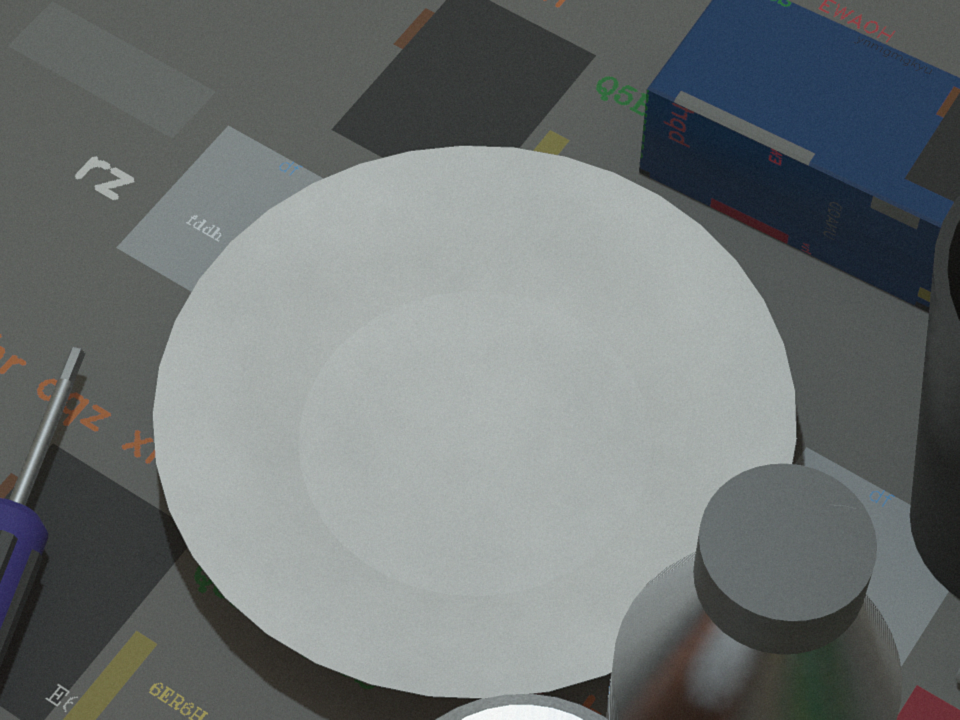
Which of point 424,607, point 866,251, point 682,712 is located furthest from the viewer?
point 866,251

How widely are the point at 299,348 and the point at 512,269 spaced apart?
61mm

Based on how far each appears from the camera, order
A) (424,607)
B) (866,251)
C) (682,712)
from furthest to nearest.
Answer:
1. (866,251)
2. (424,607)
3. (682,712)

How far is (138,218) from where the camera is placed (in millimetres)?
650

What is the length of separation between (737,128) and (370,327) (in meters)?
0.109

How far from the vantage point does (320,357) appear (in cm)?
62.0

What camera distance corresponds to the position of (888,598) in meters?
0.589

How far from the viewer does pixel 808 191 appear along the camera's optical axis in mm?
621

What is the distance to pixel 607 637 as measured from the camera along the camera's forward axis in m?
0.564

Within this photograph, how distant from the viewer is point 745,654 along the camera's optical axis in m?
0.413

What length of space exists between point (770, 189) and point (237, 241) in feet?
0.461

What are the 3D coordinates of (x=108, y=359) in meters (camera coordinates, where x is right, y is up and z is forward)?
(-0.097, 0.000, 0.626)

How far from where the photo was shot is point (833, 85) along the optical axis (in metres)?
0.626

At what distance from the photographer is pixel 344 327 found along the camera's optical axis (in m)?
0.625

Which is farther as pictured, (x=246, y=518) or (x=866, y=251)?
(x=866, y=251)

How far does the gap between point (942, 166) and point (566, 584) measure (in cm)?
14.5

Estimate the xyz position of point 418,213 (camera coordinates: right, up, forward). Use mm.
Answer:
(-16, 39, 633)

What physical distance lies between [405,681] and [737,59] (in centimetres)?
19.2

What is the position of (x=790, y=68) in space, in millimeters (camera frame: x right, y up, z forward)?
(82, 77, 629)

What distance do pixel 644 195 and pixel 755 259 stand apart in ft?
0.125

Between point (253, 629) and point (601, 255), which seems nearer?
point (253, 629)

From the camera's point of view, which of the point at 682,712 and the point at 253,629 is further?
the point at 253,629

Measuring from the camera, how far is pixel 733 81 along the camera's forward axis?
62.6cm
